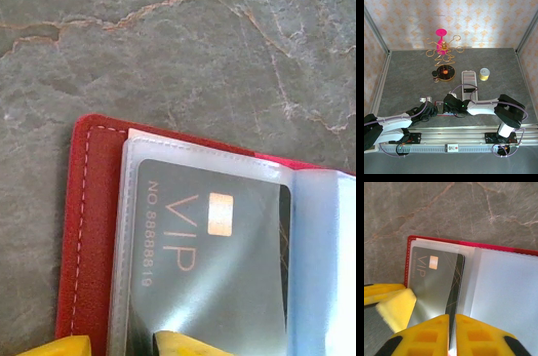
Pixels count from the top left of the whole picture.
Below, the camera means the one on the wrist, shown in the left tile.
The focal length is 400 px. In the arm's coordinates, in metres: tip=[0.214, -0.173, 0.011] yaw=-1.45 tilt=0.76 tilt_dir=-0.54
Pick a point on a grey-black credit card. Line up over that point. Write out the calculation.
Grey-black credit card: at (215, 267)
Where the gripper would land: (124, 354)
Offset right in the image ≈ 0.025 m
Offset up in the image ≈ 0.019 m
Image right, in the arm's axes = (cos(yaw), sin(yaw)) = (cos(-1.45), sin(-1.45)) = (0.121, -0.993)
Image up, in the arm's axes = (-sin(yaw), cos(yaw)) = (0.993, 0.121)
Move = offset right · image right + offset up · image up = 0.025 · (0.121, -0.993) + 0.019 · (0.993, 0.121) = (0.022, -0.023) m
Goal = tip + move = (0.214, -0.173) + (0.022, -0.023) = (0.236, -0.196) m
Length of the move = √(0.022² + (-0.023)²) = 0.032 m
Lined up before moving (within 0.02 m)? 0.032 ≥ 0.02, so no
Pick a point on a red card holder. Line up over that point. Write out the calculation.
Red card holder: at (90, 215)
Where the gripper would land: (124, 354)
Offset right in the image ≈ -0.007 m
Offset up in the image ≈ 0.032 m
Image right, in the arm's axes = (cos(yaw), sin(yaw)) = (cos(-1.45), sin(-1.45)) = (0.121, -0.993)
Image up, in the arm's axes = (-sin(yaw), cos(yaw)) = (0.993, 0.121)
Move = offset right · image right + offset up · image up = -0.007 · (0.121, -0.993) + 0.032 · (0.993, 0.121) = (0.031, 0.011) m
Goal = tip + move = (0.214, -0.173) + (0.031, 0.011) = (0.245, -0.162) m
Length of the move = √(0.031² + 0.011²) = 0.033 m
Lined up before moving (within 0.02 m)? 0.033 ≥ 0.02, so no
